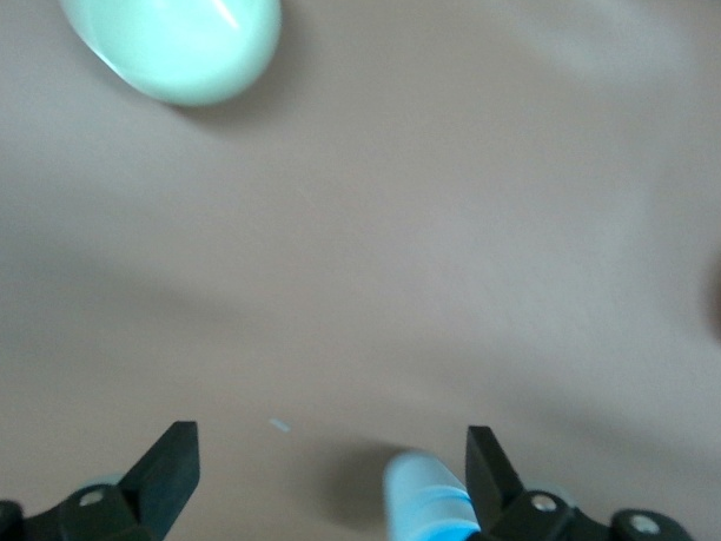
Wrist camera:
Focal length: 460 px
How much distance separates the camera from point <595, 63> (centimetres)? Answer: About 41.0 centimetres from the camera.
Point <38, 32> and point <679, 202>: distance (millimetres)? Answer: 571 millimetres or so.
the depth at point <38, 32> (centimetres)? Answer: Roughly 36.0 centimetres from the viewpoint.
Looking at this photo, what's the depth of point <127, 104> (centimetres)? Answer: I'd say 37.0 centimetres.
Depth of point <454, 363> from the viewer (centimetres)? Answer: Roughly 41.4 centimetres.
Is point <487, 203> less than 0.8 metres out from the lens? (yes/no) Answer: yes
